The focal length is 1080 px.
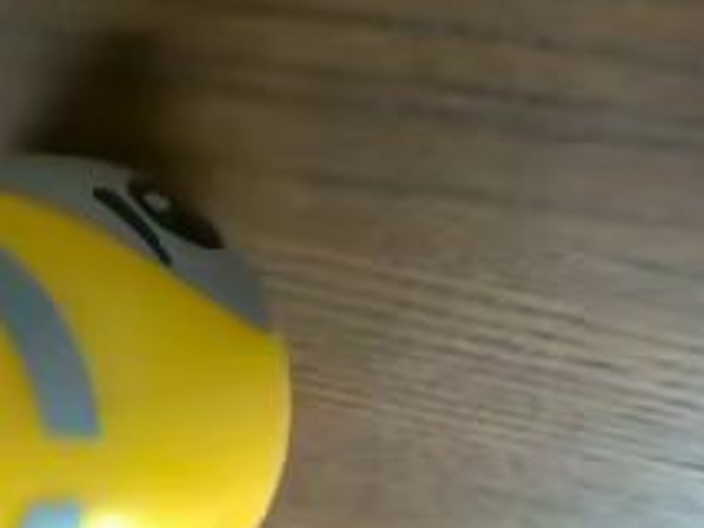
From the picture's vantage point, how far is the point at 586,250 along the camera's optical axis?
0.491 ft

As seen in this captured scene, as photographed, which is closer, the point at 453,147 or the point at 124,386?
the point at 124,386

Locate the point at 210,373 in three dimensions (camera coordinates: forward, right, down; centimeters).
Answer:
(10.9, -1.5, 1.1)

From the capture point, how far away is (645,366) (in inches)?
6.13

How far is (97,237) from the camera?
0.11m

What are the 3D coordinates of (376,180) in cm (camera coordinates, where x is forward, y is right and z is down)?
(14.6, 0.3, -1.1)

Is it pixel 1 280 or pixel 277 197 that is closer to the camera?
pixel 1 280

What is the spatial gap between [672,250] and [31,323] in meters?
0.09

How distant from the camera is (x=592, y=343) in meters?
0.15

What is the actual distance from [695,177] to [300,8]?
0.05m

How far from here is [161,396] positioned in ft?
0.34

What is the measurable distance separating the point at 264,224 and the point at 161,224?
0.04m

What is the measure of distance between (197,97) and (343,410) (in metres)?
0.05

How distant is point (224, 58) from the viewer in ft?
0.46

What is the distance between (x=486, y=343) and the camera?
15.4 cm

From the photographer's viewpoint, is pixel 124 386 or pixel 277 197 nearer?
pixel 124 386

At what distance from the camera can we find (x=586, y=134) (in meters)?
0.14

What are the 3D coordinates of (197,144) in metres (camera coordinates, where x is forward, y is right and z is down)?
(0.143, -0.021, -0.016)

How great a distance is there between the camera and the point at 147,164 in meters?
0.14

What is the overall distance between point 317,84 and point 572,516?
74 millimetres
